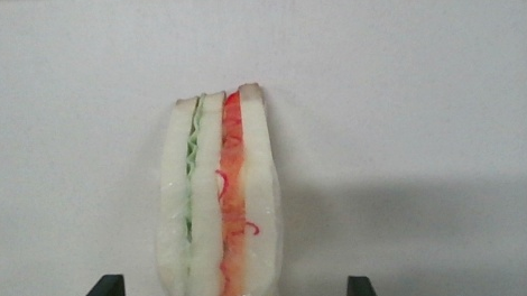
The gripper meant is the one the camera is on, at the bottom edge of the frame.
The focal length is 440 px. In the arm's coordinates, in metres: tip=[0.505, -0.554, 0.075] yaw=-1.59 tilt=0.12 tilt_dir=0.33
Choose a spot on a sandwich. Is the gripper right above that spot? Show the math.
Sandwich: at (218, 255)
Going straight down, the gripper lands at: (238, 287)
Gap right in the image ~ -0.007 m
Gap up in the image ~ 0.013 m
Image right, in the arm's axes = (cos(yaw), sin(yaw)) = (cos(-1.59), sin(-1.59)) = (-0.019, -1.000)
Image up, in the arm's axes = (-sin(yaw), cos(yaw)) = (1.000, -0.019)
Move = gap right * image right + gap up * image up = -0.007 * (-0.019, -1.000) + 0.013 * (1.000, -0.019) = (0.013, 0.007) m
New position = tip + move = (0.505, -0.554) + (0.013, 0.007) = (0.518, -0.547) m
Distance to move = sqrt(0.013**2 + 0.007**2) = 0.015 m
Lined up (within 0.02 m)? 0.015 < 0.02, so yes
